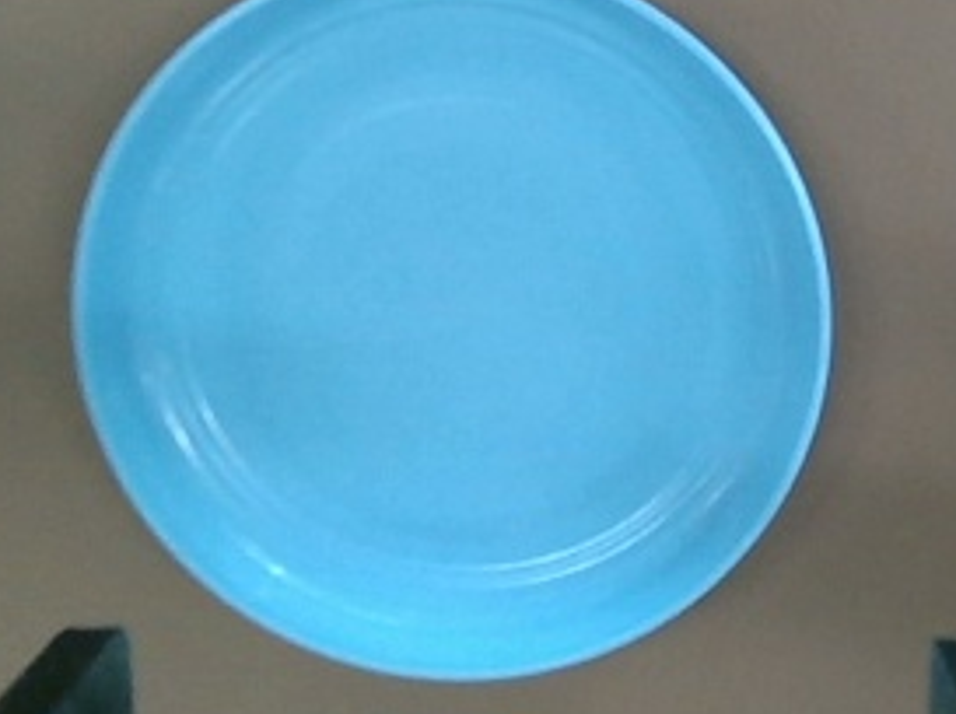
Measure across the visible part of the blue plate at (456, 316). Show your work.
Real span: about 20.3 cm
Opposite edges: (71, 315), (831, 315)
Span in the image = 831 - 71 = 760 px
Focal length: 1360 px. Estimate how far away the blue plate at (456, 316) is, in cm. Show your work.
Distance = focal length * real span / span in the image = 1360 * 20.3 / 760 = 36.3 cm
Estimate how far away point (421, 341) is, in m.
0.376
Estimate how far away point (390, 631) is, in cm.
37.9
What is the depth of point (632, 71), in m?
0.359
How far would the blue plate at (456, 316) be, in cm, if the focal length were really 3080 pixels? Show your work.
Distance = focal length * real span / span in the image = 3080 * 20.3 / 760 = 82.3 cm
